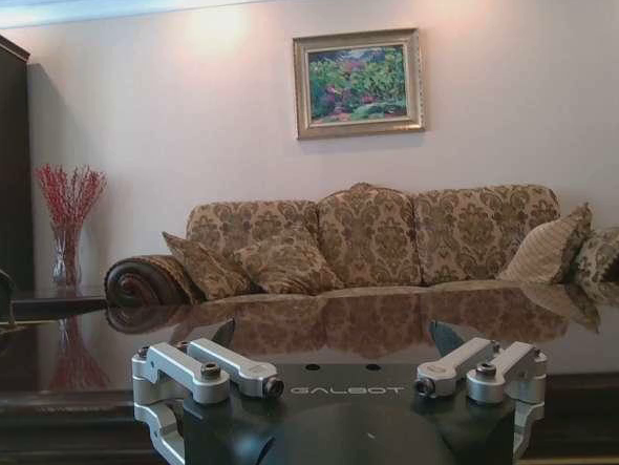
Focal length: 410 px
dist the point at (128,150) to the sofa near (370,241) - 5.2 feet
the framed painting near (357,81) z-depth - 8.0 feet
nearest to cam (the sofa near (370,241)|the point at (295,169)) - the sofa near (370,241)
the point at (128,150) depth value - 8.3 feet
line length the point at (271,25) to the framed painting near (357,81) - 2.1 feet
